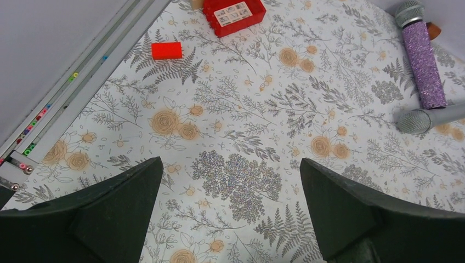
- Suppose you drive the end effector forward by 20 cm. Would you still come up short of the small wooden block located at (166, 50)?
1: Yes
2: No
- 1: Yes
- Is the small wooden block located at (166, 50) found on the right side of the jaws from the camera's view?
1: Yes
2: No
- 2: No
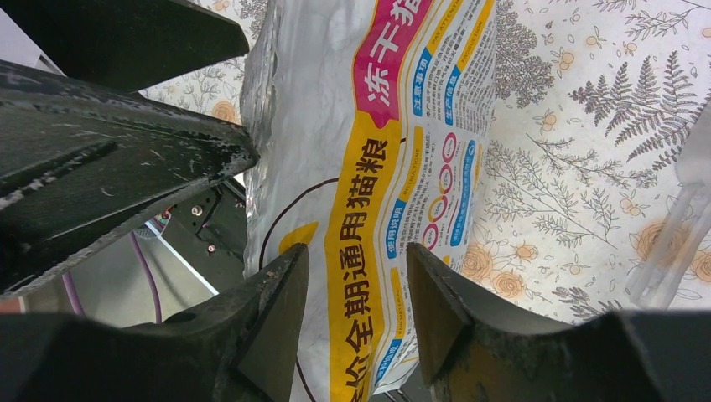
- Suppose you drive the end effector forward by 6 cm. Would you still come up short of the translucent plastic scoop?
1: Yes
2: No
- 1: Yes
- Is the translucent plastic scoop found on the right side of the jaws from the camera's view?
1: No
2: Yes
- 2: Yes
